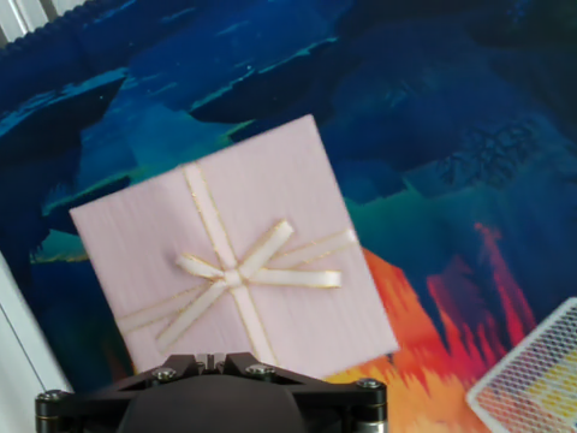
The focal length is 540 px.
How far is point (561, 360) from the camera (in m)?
0.396
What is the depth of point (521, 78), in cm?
38.7
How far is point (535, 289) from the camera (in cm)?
39.8
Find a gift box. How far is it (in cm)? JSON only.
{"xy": [222, 245], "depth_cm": 29.8}
